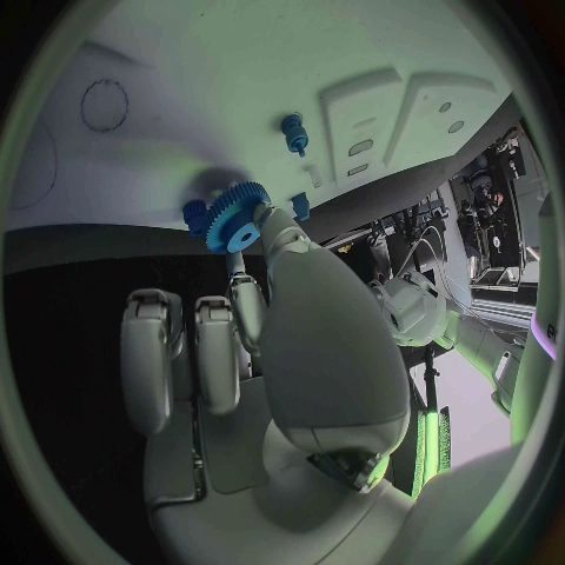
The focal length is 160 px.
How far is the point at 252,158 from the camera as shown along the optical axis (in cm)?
10.3

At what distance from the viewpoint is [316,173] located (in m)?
0.14

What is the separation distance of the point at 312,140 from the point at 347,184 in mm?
108

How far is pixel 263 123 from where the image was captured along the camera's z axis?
0.08m

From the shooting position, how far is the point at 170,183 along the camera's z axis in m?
0.09

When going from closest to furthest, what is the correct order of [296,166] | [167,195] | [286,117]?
[286,117]
[167,195]
[296,166]

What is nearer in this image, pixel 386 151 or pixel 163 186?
pixel 163 186

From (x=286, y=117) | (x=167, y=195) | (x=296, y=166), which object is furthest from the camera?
(x=296, y=166)

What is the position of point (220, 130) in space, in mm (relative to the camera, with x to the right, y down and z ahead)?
(-33, -69, 71)

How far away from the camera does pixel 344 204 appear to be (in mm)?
265

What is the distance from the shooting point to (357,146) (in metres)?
0.11

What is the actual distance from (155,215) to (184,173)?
51 mm

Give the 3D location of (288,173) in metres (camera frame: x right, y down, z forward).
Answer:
(0.010, -0.082, 0.136)

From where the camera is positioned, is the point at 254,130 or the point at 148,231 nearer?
the point at 254,130

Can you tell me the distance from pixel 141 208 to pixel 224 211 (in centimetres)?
7.1

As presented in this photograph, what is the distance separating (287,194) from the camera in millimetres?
173

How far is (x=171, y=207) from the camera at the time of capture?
0.11 meters

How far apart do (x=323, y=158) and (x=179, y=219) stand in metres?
0.15

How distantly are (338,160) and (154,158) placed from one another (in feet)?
0.47

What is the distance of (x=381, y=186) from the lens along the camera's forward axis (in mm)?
226

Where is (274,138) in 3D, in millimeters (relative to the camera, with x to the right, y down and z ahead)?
(-2, -79, 92)

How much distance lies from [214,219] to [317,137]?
0.09 meters

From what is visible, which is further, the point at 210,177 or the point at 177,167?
the point at 210,177
